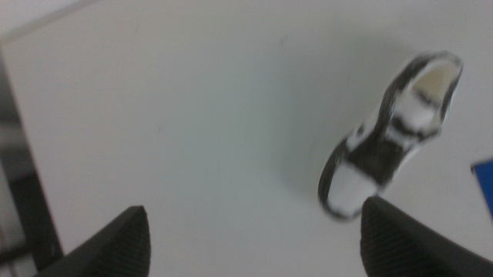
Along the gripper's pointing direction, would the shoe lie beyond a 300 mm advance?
no
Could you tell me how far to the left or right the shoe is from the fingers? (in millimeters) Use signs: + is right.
98
